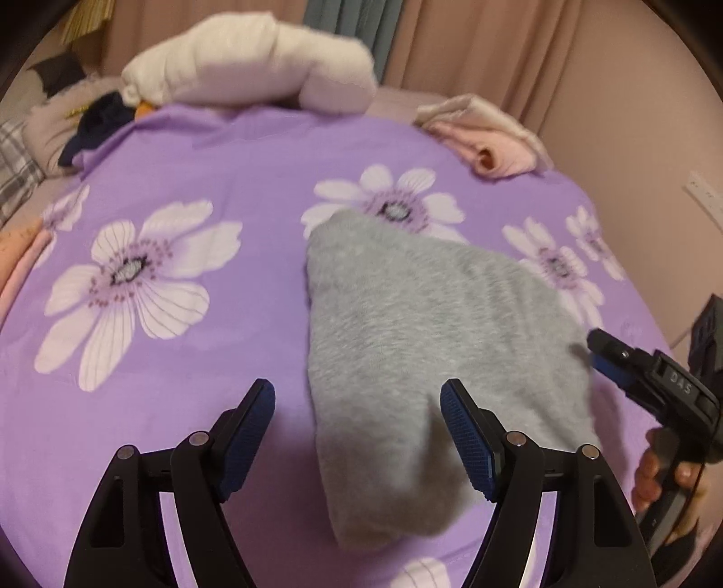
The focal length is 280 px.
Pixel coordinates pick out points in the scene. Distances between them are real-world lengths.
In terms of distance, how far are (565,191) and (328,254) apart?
718 mm

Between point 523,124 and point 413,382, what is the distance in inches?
65.57

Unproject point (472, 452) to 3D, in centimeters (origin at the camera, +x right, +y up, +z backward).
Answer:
(3.8, -4.7, -8.0)

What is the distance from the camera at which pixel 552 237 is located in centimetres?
44.5

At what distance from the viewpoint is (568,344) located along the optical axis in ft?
0.617

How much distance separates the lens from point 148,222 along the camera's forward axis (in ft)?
0.853

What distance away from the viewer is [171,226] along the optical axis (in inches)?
10.30

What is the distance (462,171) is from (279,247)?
1.247 ft

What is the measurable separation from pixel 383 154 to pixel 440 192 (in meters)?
0.119

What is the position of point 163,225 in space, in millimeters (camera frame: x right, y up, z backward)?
(-232, 101, -261)

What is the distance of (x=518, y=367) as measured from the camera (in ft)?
0.554

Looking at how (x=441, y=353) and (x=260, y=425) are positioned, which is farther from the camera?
(x=441, y=353)

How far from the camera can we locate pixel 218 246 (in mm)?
253

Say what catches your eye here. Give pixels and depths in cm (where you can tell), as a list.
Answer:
- grey knit garment (407,317): 16.6 cm
- rolled white blanket (253,59)
- dark garment (95,127)
- purple flowered bedsheet (204,172): 33.6 cm

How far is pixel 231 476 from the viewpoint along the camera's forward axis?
66mm

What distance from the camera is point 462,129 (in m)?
0.449

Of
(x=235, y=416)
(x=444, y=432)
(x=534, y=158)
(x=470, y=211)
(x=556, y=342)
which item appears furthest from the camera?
(x=534, y=158)

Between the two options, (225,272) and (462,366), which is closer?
(462,366)
